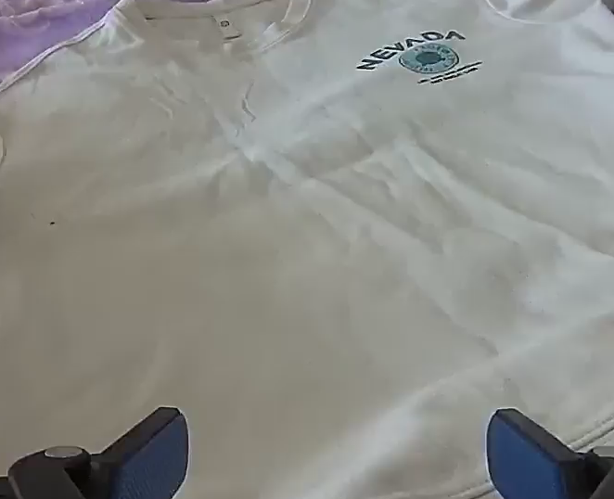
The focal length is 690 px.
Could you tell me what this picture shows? A white top with a small Nevada design on the chest is spread out flat, with a bit of purple fabric at the top left and two dark gripper fingers with blue pads at the bottom.
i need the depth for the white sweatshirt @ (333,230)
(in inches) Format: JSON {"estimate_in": 14.2}
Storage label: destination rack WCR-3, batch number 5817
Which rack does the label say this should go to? Rack WCR-3
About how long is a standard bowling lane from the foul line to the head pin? It is 60 feet, or about 18.3 metres.
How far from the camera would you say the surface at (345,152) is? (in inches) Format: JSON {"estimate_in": 16.5}
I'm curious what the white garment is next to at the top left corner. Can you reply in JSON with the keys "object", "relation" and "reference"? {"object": "white garment", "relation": "next to", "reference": "purple fabric"}
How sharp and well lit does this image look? It is a little soft and grainy, with dim, uneven light that is brighter toward the right.
